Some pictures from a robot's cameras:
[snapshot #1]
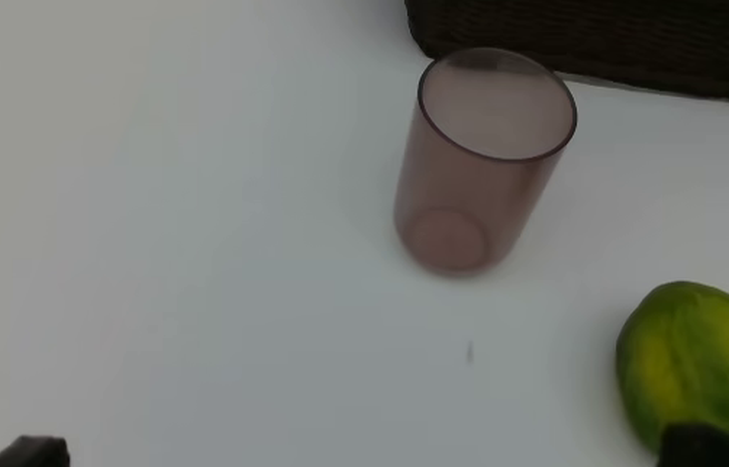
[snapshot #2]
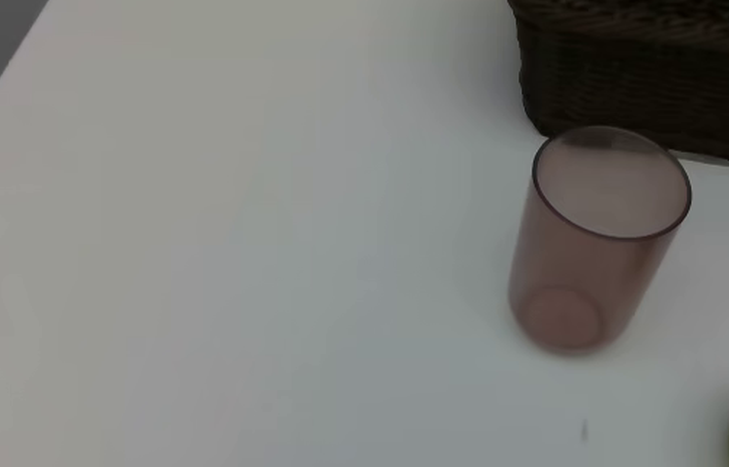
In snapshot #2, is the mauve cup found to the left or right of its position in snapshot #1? right
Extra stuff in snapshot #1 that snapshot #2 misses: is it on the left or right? right
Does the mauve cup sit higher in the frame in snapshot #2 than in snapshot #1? no
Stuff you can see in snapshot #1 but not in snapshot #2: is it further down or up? down
